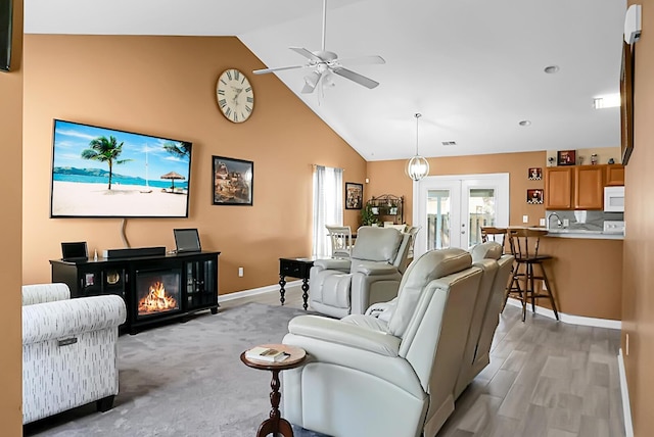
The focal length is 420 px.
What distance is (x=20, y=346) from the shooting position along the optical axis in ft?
3.59

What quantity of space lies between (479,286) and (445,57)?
12.9 ft

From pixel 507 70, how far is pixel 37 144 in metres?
5.44

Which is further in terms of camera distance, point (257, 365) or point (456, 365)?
point (456, 365)

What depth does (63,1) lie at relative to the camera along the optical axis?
3.29 metres

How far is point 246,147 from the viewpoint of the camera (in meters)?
6.41

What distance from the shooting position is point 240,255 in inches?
248

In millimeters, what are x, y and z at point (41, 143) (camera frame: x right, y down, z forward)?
(-2733, -719, 4066)

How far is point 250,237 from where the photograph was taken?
650cm

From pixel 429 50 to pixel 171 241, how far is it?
4.04m

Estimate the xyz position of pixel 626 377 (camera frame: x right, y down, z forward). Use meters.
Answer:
(2.03, 1.08, 2.88)

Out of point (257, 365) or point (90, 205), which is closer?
point (257, 365)

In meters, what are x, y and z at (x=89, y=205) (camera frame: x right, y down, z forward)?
(-2.47, -0.13, 4.41)

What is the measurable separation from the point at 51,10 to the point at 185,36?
216 cm

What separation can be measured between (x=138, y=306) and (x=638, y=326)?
13.9 ft

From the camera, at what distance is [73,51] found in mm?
4320

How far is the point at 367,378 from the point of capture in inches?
85.0

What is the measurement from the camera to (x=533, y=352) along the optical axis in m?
3.89

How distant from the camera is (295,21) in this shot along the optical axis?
5348 mm

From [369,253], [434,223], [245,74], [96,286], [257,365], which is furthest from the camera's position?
[434,223]

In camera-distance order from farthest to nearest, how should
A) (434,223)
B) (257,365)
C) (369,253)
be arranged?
(434,223) → (369,253) → (257,365)

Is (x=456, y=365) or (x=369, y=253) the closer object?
(x=456, y=365)

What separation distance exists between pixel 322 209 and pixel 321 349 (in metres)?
5.81
